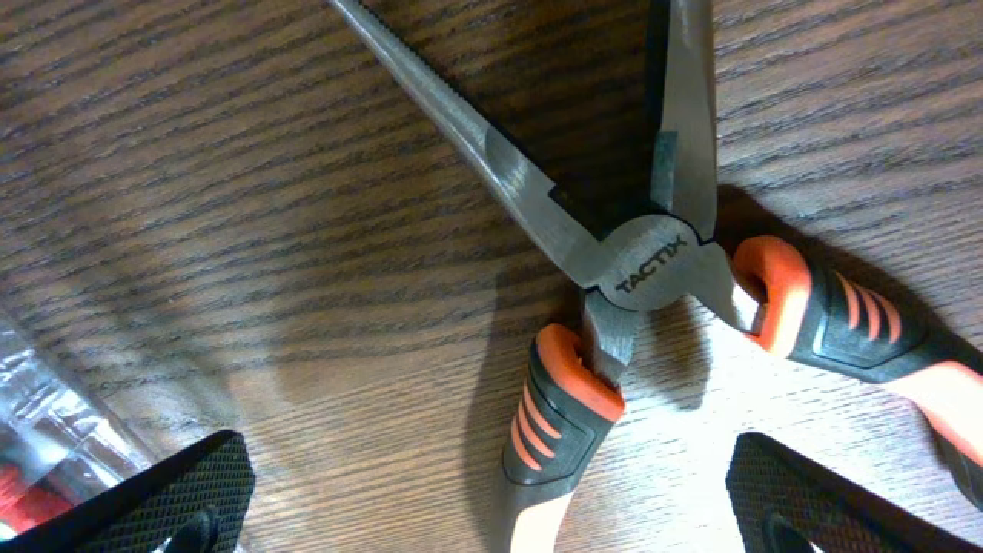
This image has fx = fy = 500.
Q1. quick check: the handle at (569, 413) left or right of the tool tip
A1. Going by the photo, right.

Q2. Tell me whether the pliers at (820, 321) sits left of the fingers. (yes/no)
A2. no

